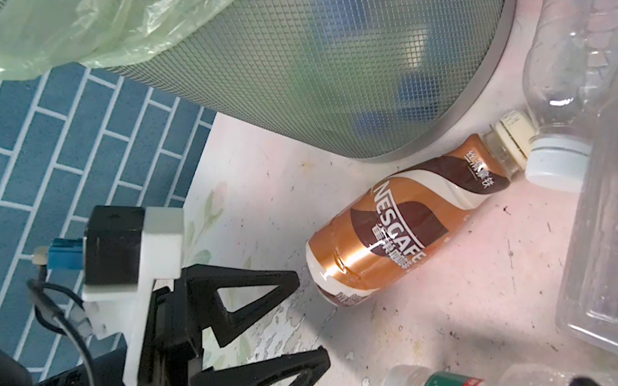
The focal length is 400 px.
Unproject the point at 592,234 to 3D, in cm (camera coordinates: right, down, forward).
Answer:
(11.6, 1.6, 15.2)

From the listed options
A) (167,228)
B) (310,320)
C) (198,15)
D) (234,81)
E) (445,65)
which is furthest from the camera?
(310,320)

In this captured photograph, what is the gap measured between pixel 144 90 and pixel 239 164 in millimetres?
224

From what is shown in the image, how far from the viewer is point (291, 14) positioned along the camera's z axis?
0.633 ft

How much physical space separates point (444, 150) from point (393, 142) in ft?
0.128

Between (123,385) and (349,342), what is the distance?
15.7 cm

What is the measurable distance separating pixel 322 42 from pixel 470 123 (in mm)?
134

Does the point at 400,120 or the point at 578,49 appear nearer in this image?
the point at 578,49

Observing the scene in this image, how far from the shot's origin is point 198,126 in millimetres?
717

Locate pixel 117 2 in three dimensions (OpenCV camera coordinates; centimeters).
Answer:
(-7.2, -6.9, 16.4)

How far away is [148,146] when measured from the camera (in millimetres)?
682

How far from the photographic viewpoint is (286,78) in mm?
229

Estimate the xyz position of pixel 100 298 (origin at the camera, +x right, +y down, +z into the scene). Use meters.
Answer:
(-0.099, 0.047, 0.213)

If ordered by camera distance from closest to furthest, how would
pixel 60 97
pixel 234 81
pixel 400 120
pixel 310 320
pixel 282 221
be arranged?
pixel 234 81 → pixel 400 120 → pixel 310 320 → pixel 282 221 → pixel 60 97

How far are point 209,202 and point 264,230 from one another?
0.166 meters

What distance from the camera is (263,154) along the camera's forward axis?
51.2cm

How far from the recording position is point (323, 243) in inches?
9.97

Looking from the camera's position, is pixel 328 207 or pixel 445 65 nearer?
pixel 445 65

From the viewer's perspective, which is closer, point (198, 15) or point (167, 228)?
point (198, 15)

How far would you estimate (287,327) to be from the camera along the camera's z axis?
389mm

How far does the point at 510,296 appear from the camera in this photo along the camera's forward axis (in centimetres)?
23.1

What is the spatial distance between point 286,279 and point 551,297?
174 millimetres

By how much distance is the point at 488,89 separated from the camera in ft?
0.903
